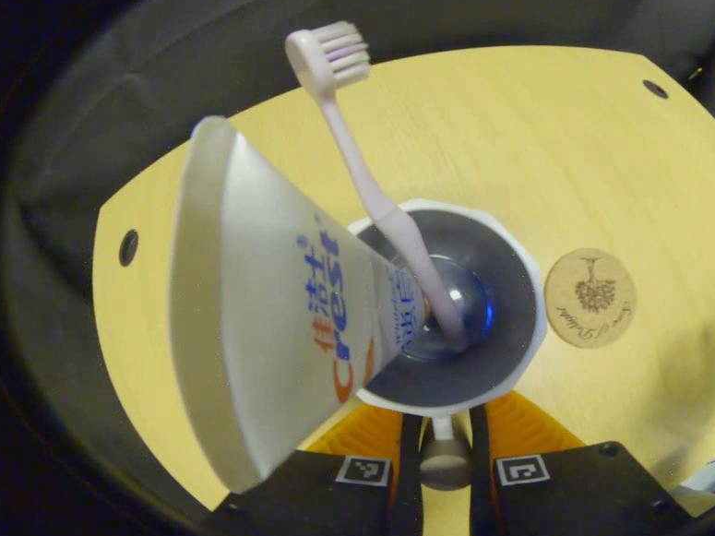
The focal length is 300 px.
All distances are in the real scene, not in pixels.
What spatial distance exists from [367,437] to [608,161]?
34.8 centimetres

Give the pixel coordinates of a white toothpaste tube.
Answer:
(261, 303)

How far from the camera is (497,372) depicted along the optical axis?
9.5 cm

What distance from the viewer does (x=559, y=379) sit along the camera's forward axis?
7.12 inches

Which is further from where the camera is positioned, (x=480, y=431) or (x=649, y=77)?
(x=649, y=77)

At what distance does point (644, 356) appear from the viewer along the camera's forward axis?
0.158 m

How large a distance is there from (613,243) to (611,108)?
0.237 metres

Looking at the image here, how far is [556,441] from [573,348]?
0.537ft

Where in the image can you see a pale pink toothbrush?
(363,173)

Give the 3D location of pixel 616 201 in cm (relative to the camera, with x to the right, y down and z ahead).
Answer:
(24.9, -7.4, 19.9)

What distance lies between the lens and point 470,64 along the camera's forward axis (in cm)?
28.9

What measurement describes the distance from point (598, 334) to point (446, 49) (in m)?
0.530

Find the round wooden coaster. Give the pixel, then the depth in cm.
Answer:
[589,297], 18.8 cm

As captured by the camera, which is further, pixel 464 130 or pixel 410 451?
pixel 464 130

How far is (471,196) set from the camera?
23.9 centimetres

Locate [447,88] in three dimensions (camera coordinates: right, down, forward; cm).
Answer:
(9.3, -24.7, 28.2)

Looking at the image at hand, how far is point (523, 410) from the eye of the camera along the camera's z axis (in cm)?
8.8

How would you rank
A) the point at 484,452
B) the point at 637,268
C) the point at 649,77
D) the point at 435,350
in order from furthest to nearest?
the point at 649,77, the point at 637,268, the point at 435,350, the point at 484,452

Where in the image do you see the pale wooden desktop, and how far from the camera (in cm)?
(584, 155), 21.9 cm

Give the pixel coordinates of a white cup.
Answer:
[512, 240]

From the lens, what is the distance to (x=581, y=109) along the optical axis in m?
0.233

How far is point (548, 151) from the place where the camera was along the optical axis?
231 millimetres
